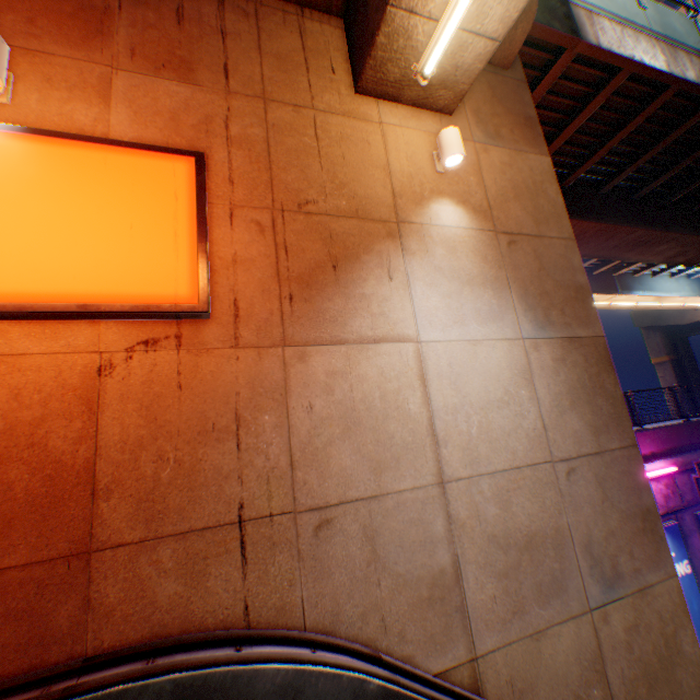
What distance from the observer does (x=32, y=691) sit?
2090 mm

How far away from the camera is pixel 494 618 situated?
336cm

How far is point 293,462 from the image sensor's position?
3.13 metres

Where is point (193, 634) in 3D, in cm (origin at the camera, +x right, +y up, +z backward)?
(-111, -201, -247)

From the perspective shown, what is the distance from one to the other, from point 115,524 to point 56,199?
8.67 ft

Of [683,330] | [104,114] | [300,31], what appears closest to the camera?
[104,114]

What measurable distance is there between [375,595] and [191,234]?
3.61 metres

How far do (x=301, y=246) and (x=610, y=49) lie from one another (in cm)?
903

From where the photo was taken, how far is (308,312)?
11.7 ft

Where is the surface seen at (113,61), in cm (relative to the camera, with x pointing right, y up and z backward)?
(-243, 296, -359)

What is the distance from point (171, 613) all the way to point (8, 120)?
436cm

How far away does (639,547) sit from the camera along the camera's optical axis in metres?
4.15

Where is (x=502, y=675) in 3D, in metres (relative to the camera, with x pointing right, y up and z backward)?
(1.41, -3.01, -3.24)

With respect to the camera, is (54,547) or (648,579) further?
(648,579)

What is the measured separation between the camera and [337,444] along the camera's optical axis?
130 inches

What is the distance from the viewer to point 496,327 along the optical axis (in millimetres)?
4324

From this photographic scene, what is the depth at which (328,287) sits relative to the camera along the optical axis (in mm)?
3717

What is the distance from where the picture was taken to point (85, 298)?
9.07 ft

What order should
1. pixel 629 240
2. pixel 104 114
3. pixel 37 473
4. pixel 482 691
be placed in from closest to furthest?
pixel 37 473
pixel 482 691
pixel 104 114
pixel 629 240

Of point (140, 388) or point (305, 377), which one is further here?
point (305, 377)

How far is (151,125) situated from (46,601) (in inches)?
163

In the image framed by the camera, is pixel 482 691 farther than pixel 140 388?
Yes

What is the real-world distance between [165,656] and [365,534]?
165 cm
